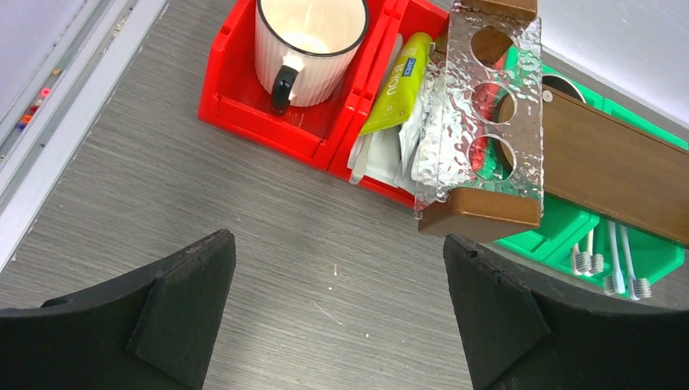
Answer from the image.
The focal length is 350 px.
Question: Forward distance along the gripper's axis, fingertips to the red bin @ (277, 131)? Report lengths in centimetres.
Answer: 15.5

Question: Distance the end effector must still advance to draw level with the yellow-green toothpaste tube? Report lengths in centimetres.
Answer: 18.2

Question: Which way is the red bin from the gripper, left or right?
Answer: left

